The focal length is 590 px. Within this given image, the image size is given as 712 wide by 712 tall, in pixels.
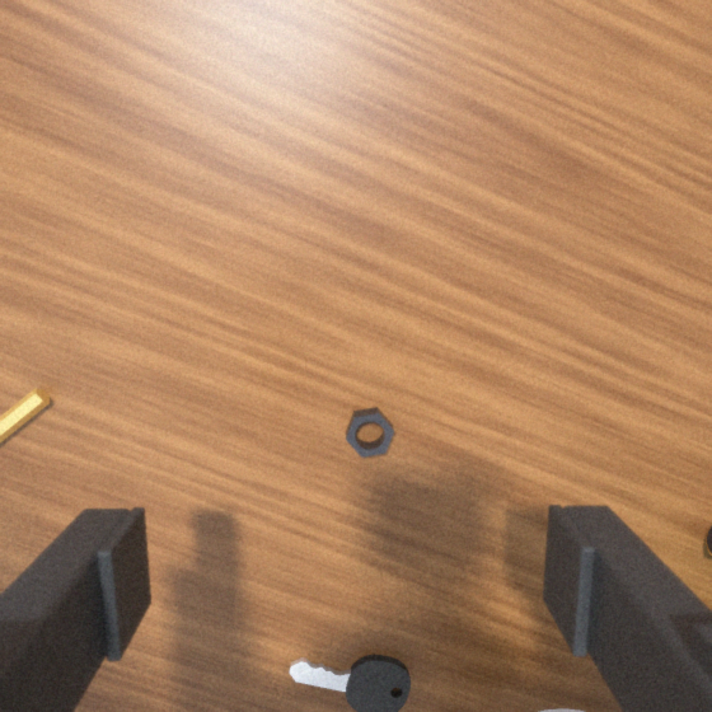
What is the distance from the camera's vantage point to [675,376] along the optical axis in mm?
183

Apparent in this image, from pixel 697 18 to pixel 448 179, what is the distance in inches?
3.14

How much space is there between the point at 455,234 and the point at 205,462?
4.06 inches

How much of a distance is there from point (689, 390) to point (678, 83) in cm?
9.0

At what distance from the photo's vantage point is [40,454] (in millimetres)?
181

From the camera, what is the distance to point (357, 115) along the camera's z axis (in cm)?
16.4

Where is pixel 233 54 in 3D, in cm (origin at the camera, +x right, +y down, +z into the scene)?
(-3.3, -8.2, 15.9)

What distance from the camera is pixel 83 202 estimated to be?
0.545ft

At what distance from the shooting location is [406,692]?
0.200 metres

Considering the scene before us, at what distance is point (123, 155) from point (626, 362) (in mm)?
160

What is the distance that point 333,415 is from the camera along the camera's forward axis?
18.2 cm

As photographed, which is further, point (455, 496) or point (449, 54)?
point (455, 496)

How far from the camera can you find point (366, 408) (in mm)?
181

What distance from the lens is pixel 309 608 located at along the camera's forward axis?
0.641ft

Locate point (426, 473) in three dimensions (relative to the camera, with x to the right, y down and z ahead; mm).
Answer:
(22, 37, 187)

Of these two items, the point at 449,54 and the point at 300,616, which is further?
the point at 300,616
